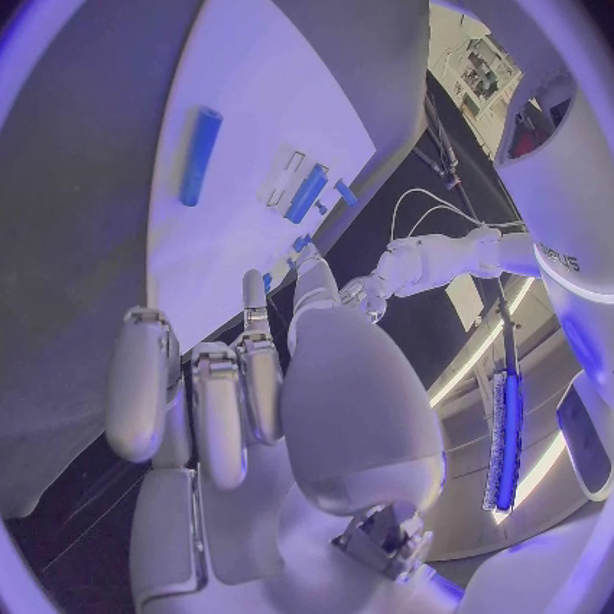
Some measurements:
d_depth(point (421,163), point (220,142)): 21.2 in
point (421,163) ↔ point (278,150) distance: 30.7 in
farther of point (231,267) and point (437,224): Point (437,224)
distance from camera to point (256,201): 7.3 in
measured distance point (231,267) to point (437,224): 34.7 in
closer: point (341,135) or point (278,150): Point (278,150)
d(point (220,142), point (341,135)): 6.4 in
